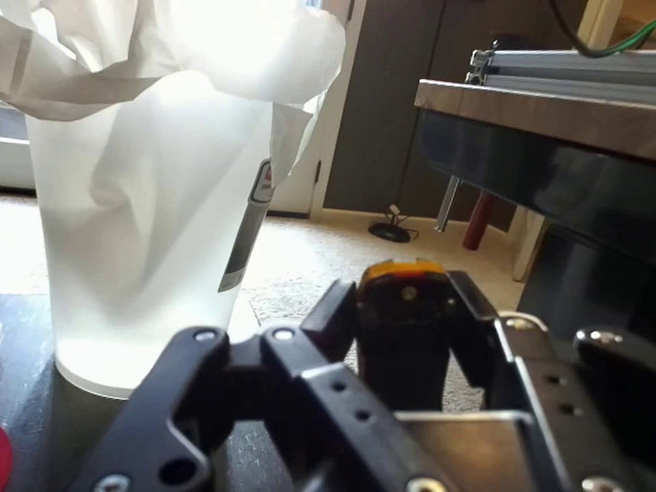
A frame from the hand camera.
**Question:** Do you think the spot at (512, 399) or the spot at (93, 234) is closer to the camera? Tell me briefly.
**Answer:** Closer: the spot at (512, 399)

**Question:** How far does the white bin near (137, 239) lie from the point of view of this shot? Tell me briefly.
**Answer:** The depth is 15.3 in.

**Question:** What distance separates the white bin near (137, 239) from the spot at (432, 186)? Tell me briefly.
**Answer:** ~120.6 in

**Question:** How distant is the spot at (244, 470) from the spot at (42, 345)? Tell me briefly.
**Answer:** 10.1 in

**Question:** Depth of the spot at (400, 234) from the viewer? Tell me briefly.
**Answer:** The depth is 121.6 in.

